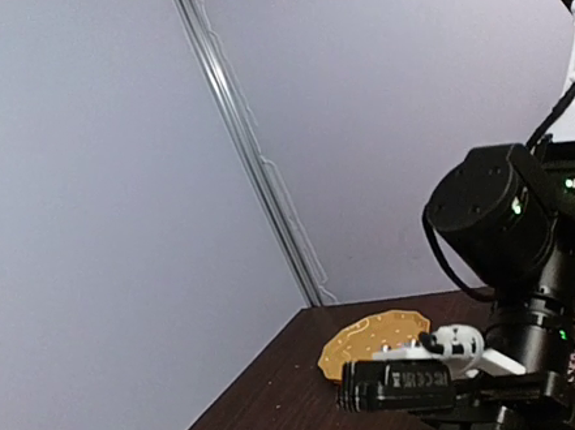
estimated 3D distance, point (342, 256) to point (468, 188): 75 cm
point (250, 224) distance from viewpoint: 96 cm
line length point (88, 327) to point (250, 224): 44 cm
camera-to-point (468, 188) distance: 23 cm
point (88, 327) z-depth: 63 cm
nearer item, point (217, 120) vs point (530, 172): Point (530, 172)
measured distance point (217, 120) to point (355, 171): 33 cm
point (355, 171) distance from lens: 87 cm
